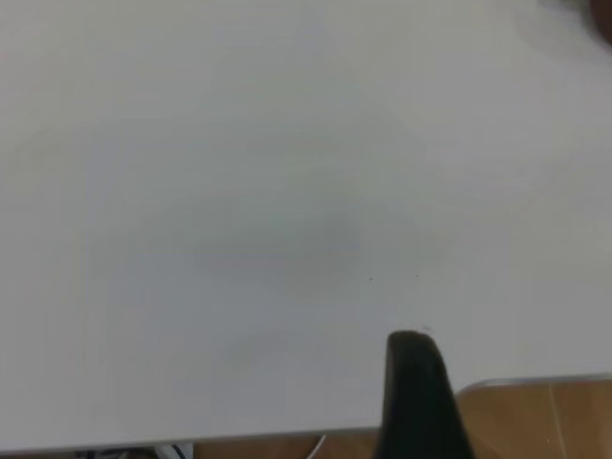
Can you tell how far the spot at pixel (349, 410) is from the camera? A rough figure will do.
10 cm, roughly.
Tell me the distance between the spot at pixel (57, 101) and the spot at pixel (556, 19). A rough figure will do.
It's about 39 cm.
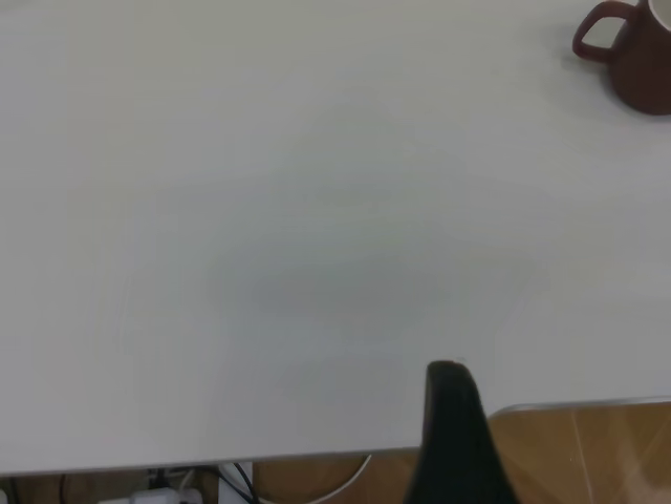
Can you tell how far the red cup seen at (634, 58) is from the camera? A rough figure will do.
51 cm, roughly.
Tell me the distance between the spot at pixel (148, 107) and the red cup seen at (634, 58). A rough figure will do.
It's about 40 cm.
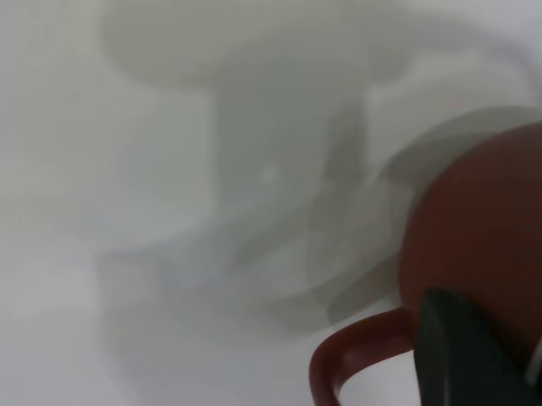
Can you tell how far the spot at pixel (155, 392) is from the camera? A rough figure will do.
20 cm, roughly.
Tell me the distance between the spot at pixel (189, 62) and the spot at pixel (332, 156). A rough figure will do.
It's about 6 cm.
